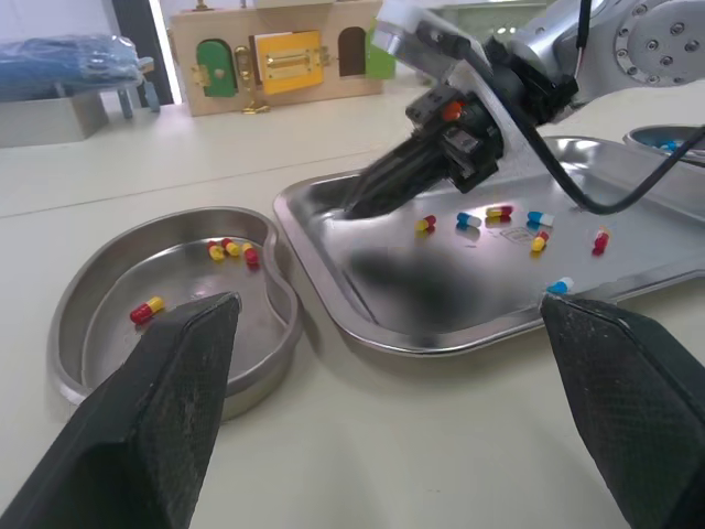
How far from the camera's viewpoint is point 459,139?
0.24m

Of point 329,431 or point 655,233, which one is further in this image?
point 655,233

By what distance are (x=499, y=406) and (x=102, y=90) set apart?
0.58 metres

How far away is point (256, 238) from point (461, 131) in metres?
0.14

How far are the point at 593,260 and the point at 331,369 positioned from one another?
0.18 m

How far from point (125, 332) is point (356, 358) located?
0.12 metres

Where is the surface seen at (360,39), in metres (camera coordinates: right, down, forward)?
(0.007, -0.328, 0.624)

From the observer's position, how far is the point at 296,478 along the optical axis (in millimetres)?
152

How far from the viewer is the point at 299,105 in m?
0.64

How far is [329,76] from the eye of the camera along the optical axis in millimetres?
637

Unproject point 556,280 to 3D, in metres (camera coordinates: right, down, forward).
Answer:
(0.115, 0.009, 0.247)

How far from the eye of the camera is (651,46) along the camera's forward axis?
225 millimetres

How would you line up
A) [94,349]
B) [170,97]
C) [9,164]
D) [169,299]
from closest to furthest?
[94,349], [169,299], [9,164], [170,97]

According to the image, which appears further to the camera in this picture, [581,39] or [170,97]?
[170,97]

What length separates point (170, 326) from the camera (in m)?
0.08

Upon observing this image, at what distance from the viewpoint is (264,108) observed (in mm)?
619

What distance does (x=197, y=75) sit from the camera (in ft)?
1.90

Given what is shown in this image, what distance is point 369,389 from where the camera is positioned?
0.18 meters

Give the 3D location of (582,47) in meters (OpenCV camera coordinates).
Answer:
(0.124, -0.119, 0.235)

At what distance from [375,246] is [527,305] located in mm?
104

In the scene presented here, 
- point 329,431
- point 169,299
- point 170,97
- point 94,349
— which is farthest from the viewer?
point 170,97

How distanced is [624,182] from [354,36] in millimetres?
435
